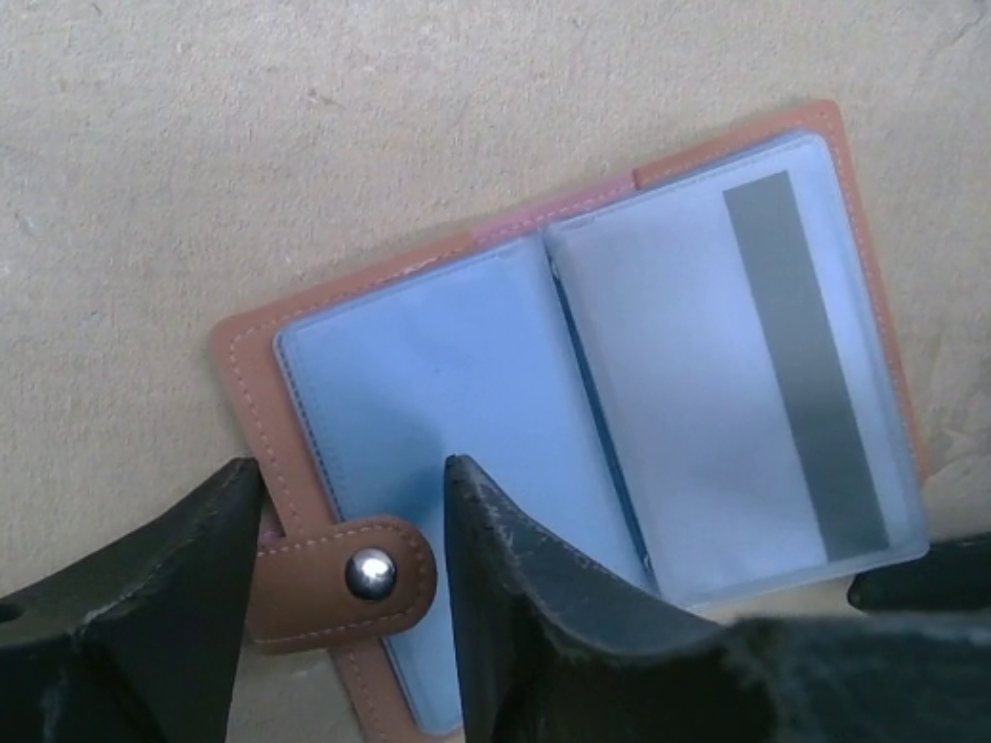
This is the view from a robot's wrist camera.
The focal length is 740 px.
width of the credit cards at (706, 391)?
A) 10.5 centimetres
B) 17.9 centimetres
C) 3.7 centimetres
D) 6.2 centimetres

D

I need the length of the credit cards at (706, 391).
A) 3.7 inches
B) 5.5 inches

A

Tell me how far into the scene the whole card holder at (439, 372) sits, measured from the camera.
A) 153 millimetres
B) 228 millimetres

A

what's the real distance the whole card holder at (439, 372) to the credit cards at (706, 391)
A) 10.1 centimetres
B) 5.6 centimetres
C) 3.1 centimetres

B

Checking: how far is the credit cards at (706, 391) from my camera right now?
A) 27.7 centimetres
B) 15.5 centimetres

B

